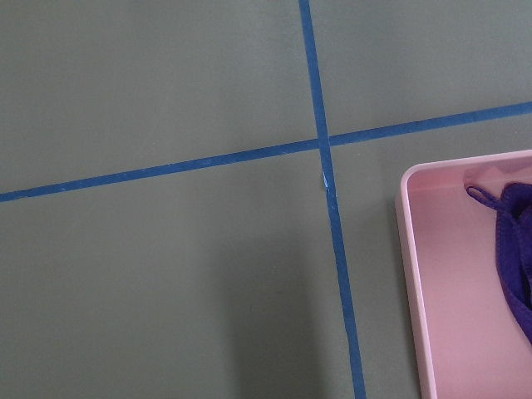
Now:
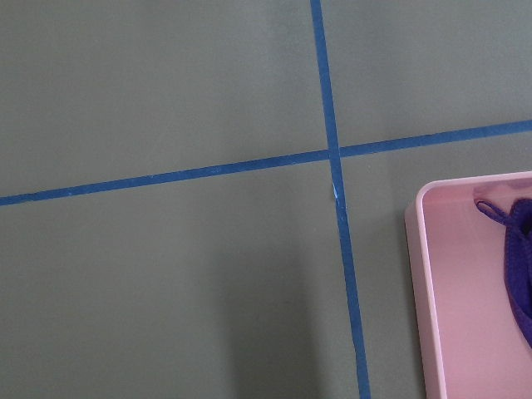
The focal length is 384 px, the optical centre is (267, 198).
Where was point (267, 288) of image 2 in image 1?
[259, 278]
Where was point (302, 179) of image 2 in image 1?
[293, 169]
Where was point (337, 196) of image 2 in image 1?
[327, 185]
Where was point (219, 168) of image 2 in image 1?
[210, 160]
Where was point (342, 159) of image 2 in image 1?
[331, 147]
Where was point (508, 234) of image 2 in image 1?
[499, 219]
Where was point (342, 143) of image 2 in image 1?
[332, 132]
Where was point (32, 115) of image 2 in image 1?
[25, 113]
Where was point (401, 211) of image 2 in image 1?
[392, 198]
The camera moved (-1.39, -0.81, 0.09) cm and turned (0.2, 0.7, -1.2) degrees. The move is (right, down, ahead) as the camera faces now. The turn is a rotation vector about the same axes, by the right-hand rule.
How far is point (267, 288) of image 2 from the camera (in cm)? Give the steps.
In image 1: (259, 278)
Lens distortion: small
Without the rotation = (259, 278) rotated by (-0.2, -0.7, 1.2) degrees = (253, 279)
Disparity in x = 253 − 267 = -14 px
Pixels from centre = 253 − 267 = -14 px
Depth = (focal length × move right − pixels from centre × move ahead) ÷ disparity = (384 × (-1.39) − (-14) × 0.09) ÷ (-14) = (-533.76 − (-1.26)) ÷ (-14) = -532.5 ÷ (-14) = 38.0 cm
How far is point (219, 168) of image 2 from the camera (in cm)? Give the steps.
In image 1: (210, 160)
Lens distortion: small
Without the rotation = (210, 160) rotated by (-0.2, -0.7, 1.2) degrees = (206, 160)
Disparity in x = 206 − 219 = -13 px
Pixels from centre = 206 − 267 = -61 px
Depth = (focal length × move right − pixels from centre × move ahead) ÷ disparity = (384 × (-1.39) − (-61) × 0.09) ÷ (-13) = (-533.76 − (-5.49)) ÷ (-13) = -528.27 ÷ (-13) = 40.6 cm
